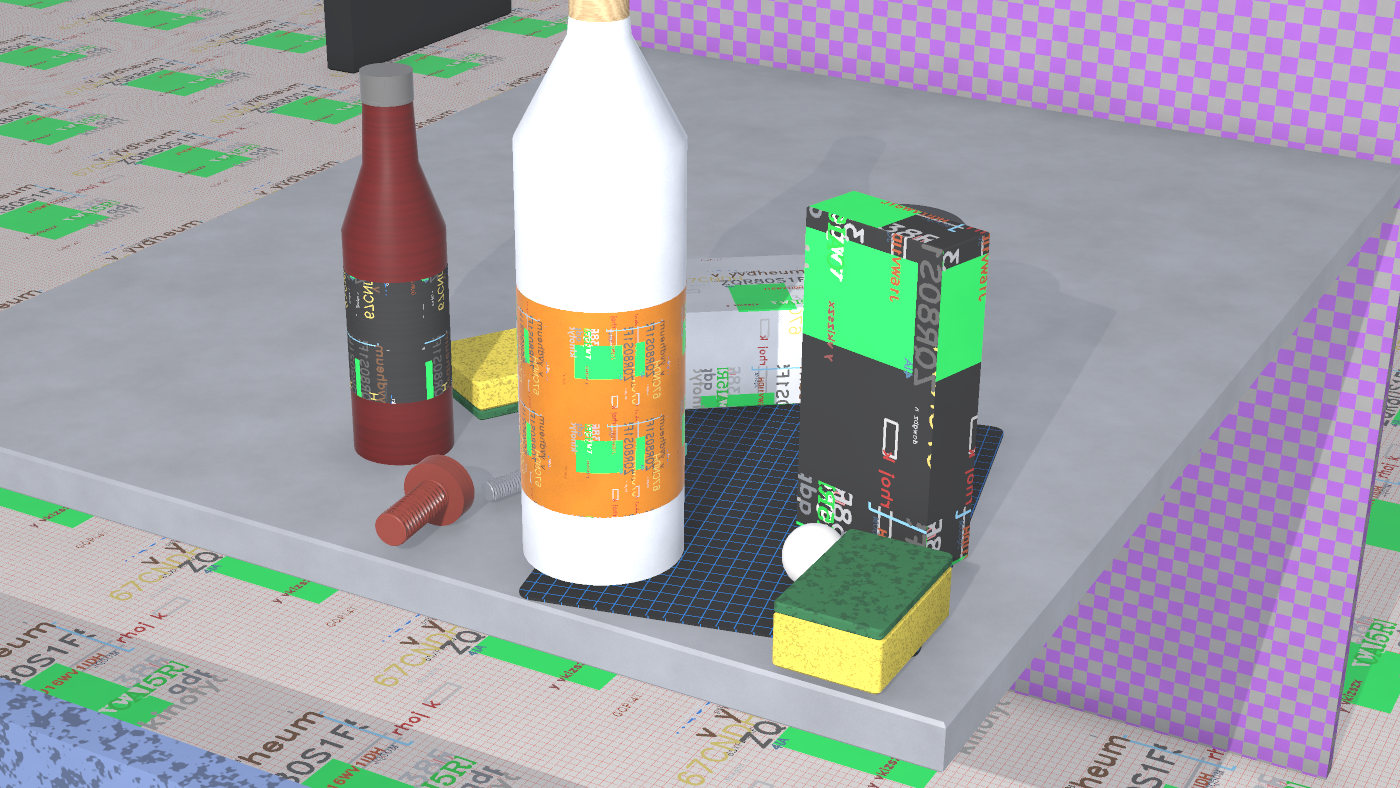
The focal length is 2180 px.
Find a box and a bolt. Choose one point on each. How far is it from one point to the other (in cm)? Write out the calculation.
Box: pixel (890, 371), depth ≈ 113.1 cm
Bolt: pixel (427, 499), depth ≈ 118.8 cm
Difference across the image ≈ 25.7 cm
Depth difference = 118.8 − 113.1 = 5.7 cm
Straight-line distance = √(difference across the image² + depth difference²) = √(25.7² + 5.7²) = 26.3 cm
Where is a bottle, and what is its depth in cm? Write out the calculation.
Position in the image: (601, 309)
Edges: (516, 292), (685, 292)
Size in the image = 685 − 516 = 169 px
True size ≈ 8.6 cm
Depth = focal length × true size / size in the image = 2180 × 8.6 / 169 = 110.9 cm
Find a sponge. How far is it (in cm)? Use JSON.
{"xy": [862, 610], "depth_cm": 105.5}
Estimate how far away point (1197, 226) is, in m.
1.683
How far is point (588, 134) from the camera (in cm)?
105.7
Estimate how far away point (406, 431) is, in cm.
127.5
